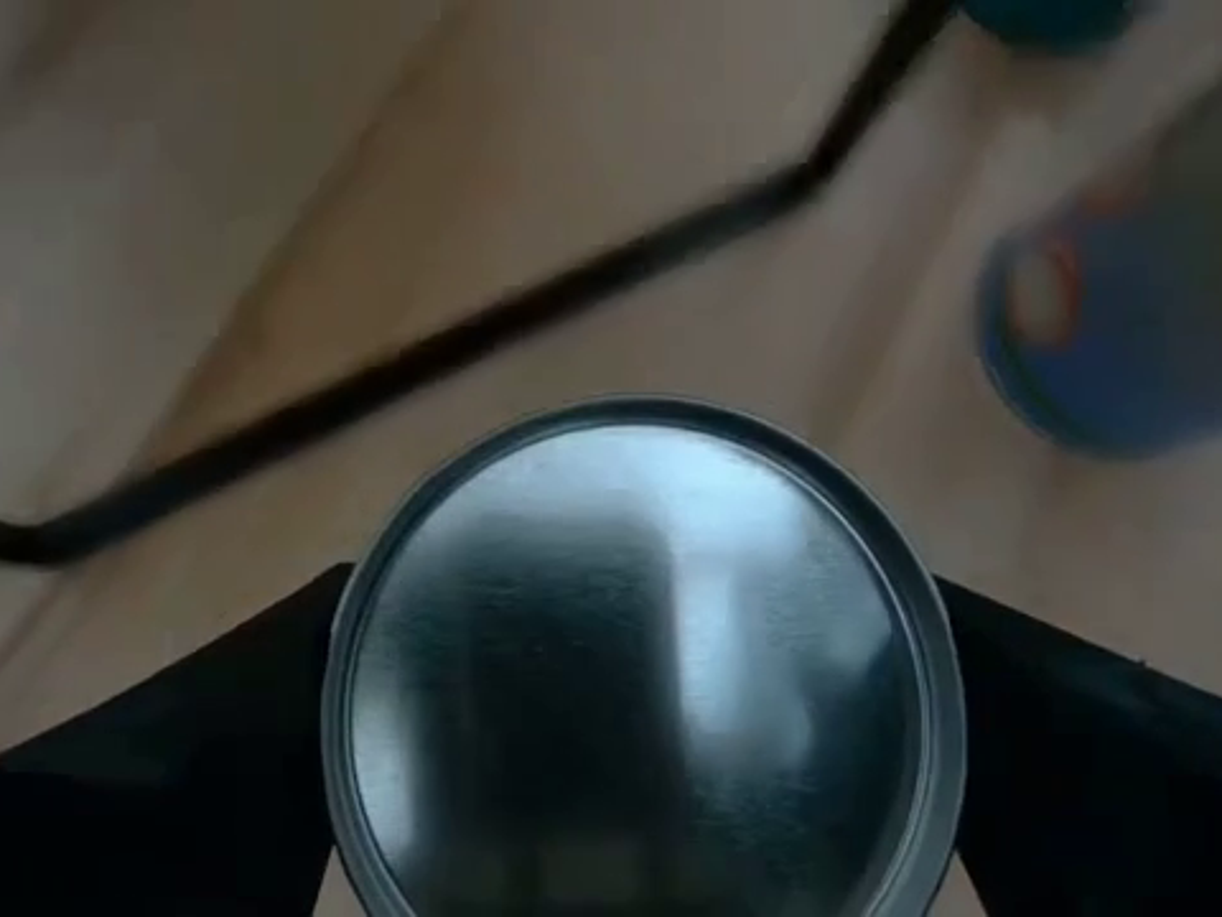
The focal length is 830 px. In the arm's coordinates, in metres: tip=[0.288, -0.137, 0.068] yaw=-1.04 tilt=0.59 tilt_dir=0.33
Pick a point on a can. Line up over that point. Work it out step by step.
Can: at (645, 727)
Where the gripper would land: (644, 610)
Error right in the picture ≈ -0.006 m
Error up in the picture ≈ -0.013 m
Picture right, in the arm's axes = (cos(yaw), sin(yaw)) = (cos(-1.04), sin(-1.04)) = (0.506, -0.862)
Picture up, in the arm's axes = (-sin(yaw), cos(yaw)) = (0.862, 0.506)
Move = error right × picture right + error up × picture up = -0.006 × (0.506, -0.862) + (-0.013) × (0.862, 0.506) = (-0.014, -0.001) m
Target = tip + move = (0.288, -0.137) + (-0.014, -0.001) = (0.274, -0.138) m
Distance to move = √((-0.014)² + (-0.001)²) = 0.014 m
Lined up before moving (within 0.02 m)? 0.014 < 0.02, so yes
